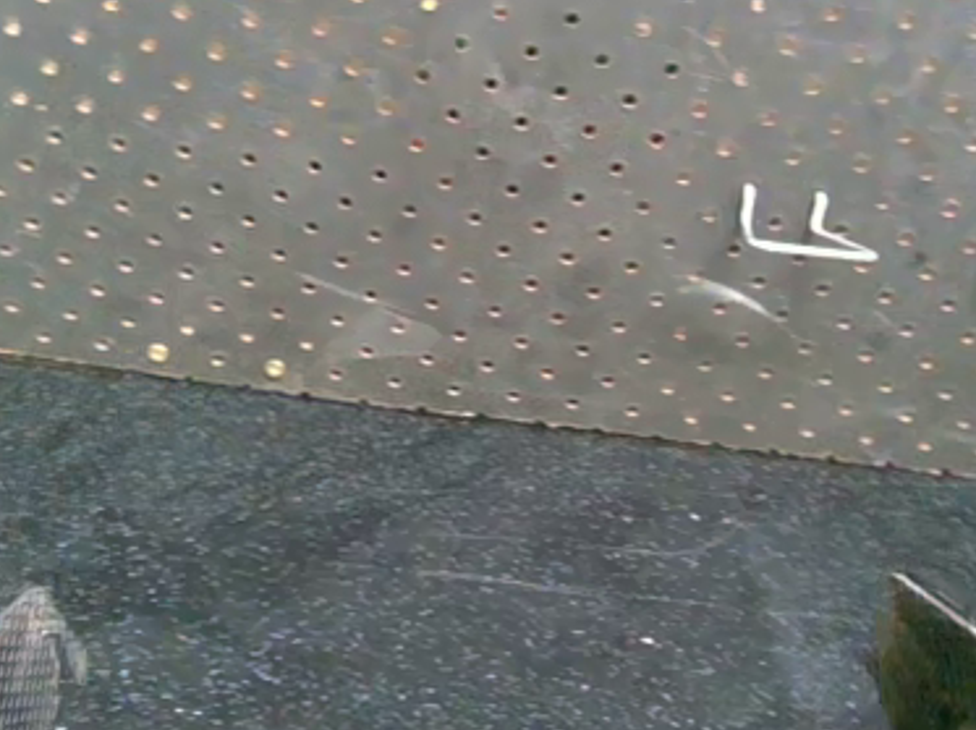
1. How much do the fingers need to go left or right to get in line with the pegboard at <291, 119>?
left: 0.076 m
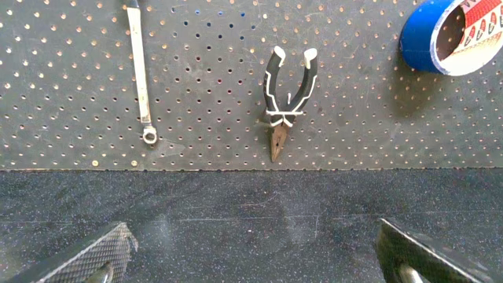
2. How much do the fingers need to go left or right to get in line with the tape roll at <451, 40>?
right: 0.243 m
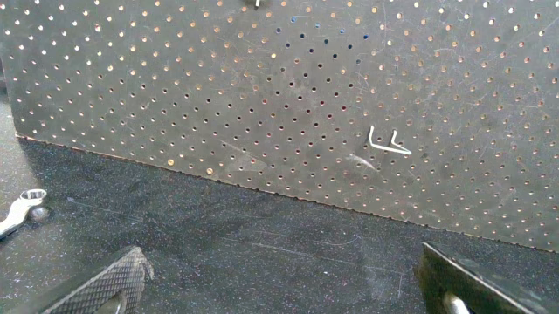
3. How much do the fingers need to go left or right to get in line with the silver wrench at <31, 197>?
left: 0.262 m
